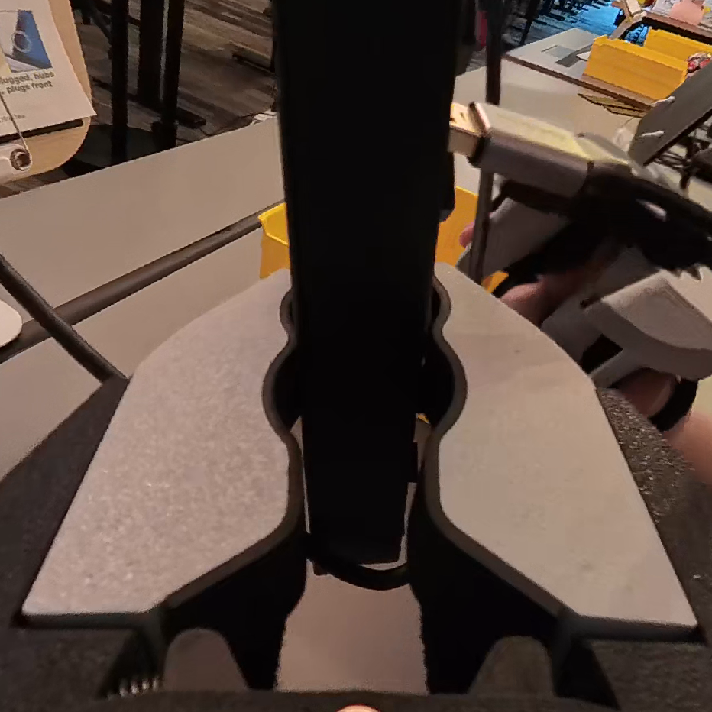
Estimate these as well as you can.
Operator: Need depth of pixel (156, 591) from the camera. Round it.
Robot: Depth: 3 in.
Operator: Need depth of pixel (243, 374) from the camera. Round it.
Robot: Depth: 4 in.
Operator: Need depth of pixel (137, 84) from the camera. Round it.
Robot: Depth: 109 in.
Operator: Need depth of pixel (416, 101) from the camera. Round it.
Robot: Depth: 3 in.
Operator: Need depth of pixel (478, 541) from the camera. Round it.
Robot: Depth: 3 in.
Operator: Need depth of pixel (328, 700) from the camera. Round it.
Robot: Depth: 2 in.
